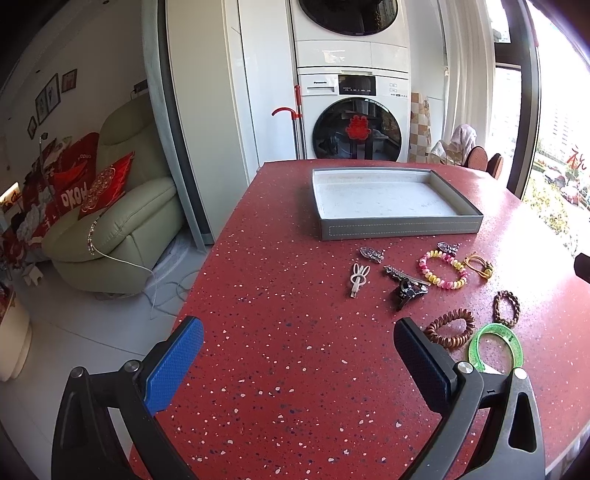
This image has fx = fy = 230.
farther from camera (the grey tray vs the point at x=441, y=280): The grey tray
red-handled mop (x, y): Not in this picture
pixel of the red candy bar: No red candy bar visible
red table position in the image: x=280, y=332
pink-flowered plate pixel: Not visible
